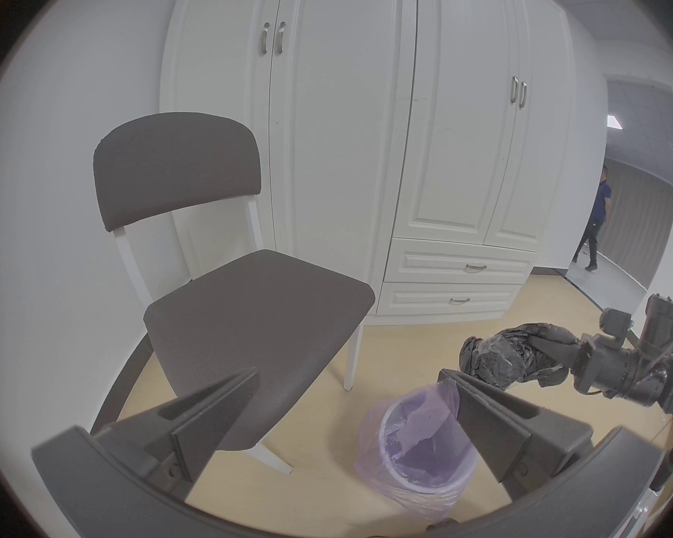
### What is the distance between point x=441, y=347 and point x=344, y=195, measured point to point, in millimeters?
It's about 763 mm.

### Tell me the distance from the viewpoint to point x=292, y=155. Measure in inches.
Roughly 20.8 in.

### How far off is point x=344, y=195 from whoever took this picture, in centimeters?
Point x=344, y=195 sits about 59.3 cm away.

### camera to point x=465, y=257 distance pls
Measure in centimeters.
About 70.0 cm from the camera.

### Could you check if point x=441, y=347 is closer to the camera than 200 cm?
yes

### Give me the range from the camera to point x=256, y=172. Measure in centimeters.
Maybe 47.8 cm.

